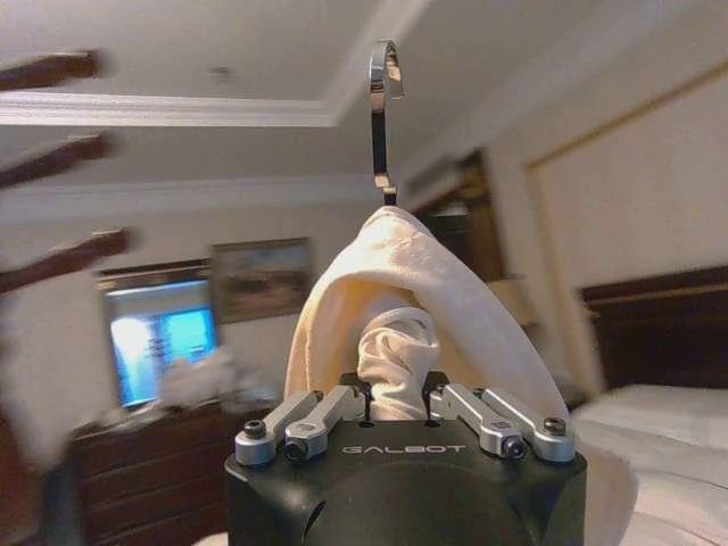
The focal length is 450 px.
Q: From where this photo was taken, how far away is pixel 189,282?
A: 333.0 cm
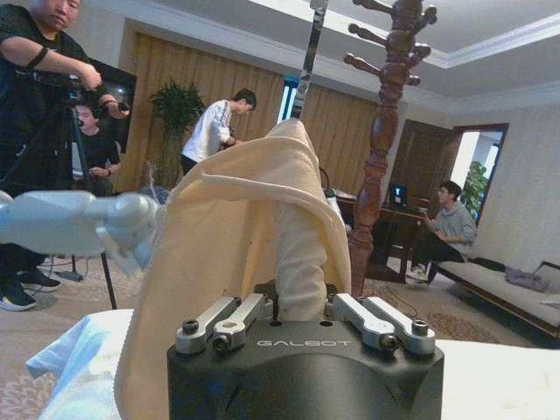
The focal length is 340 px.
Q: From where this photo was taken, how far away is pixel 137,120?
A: 467.6 cm
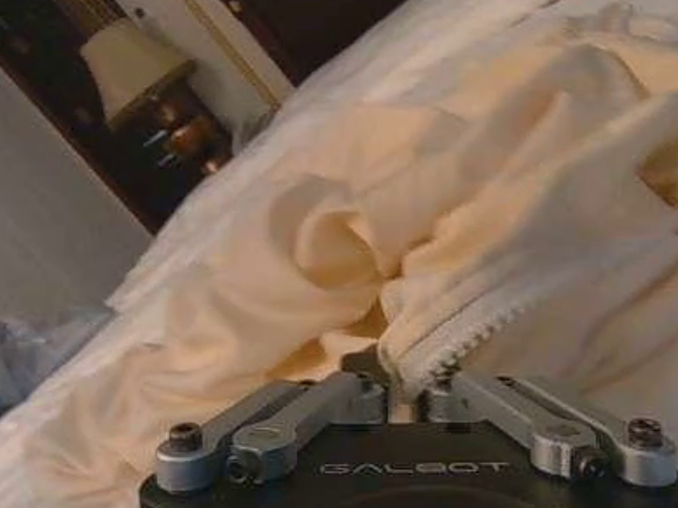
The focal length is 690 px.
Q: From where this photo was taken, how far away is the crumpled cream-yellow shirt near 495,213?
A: 23.7 cm
